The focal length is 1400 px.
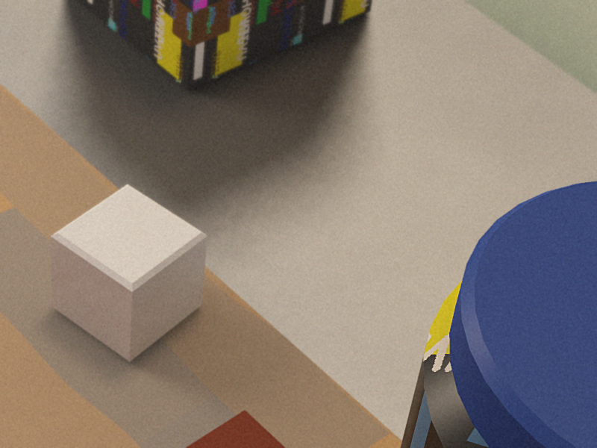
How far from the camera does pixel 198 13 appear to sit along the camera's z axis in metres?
0.48

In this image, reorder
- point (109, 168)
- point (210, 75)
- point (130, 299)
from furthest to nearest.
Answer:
point (210, 75) > point (109, 168) > point (130, 299)

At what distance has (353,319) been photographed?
1.407 ft

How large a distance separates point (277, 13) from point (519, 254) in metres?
0.28

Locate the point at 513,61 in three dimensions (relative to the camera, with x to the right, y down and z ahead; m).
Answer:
(0.083, -0.063, 0.539)

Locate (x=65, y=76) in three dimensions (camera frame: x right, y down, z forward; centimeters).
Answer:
(-8.4, -5.3, 50.2)

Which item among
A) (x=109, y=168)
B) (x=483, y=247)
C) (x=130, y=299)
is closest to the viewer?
(x=483, y=247)

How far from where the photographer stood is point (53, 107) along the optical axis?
19.24 inches

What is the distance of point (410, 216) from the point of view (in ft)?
1.53

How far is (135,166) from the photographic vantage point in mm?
471

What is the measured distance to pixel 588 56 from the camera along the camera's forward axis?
77.9cm

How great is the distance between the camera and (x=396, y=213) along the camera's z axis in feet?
1.53

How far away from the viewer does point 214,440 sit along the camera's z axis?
1.132 ft

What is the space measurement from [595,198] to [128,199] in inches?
7.04

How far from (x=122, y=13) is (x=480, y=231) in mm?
157

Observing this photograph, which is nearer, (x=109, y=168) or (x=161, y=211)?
(x=161, y=211)

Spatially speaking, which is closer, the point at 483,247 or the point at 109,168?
the point at 483,247

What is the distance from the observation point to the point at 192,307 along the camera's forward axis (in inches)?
16.42

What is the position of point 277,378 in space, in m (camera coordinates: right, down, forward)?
(-0.006, 0.045, 0.405)

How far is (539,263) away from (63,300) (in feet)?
0.64

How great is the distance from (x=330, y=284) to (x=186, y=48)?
109 millimetres

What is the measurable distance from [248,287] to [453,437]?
0.20m

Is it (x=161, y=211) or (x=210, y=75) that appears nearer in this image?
(x=161, y=211)
